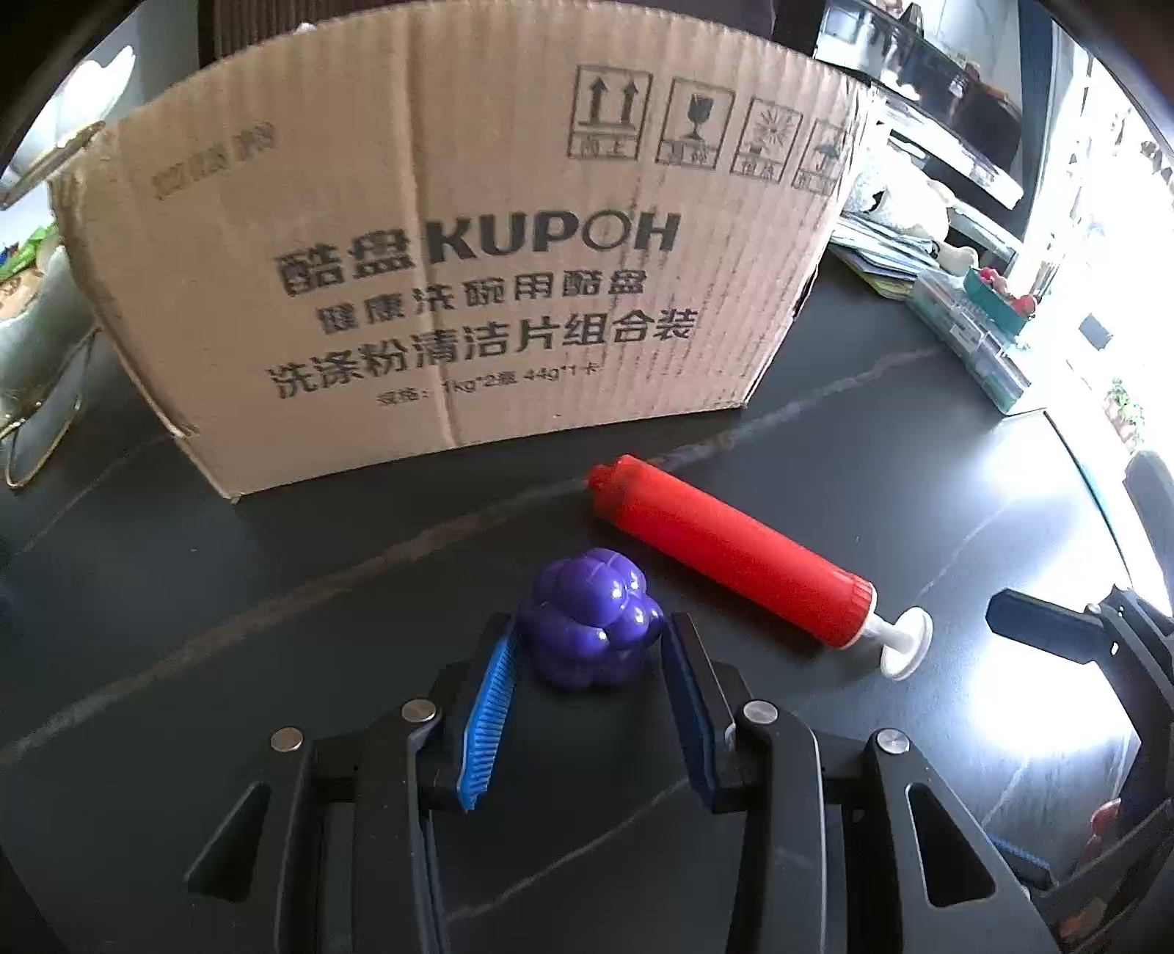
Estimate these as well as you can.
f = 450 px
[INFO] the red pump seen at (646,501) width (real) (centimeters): 2.3
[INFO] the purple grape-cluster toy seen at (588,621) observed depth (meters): 0.104
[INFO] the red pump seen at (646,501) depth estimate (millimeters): 141
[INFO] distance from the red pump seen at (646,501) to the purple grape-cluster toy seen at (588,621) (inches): 2.0
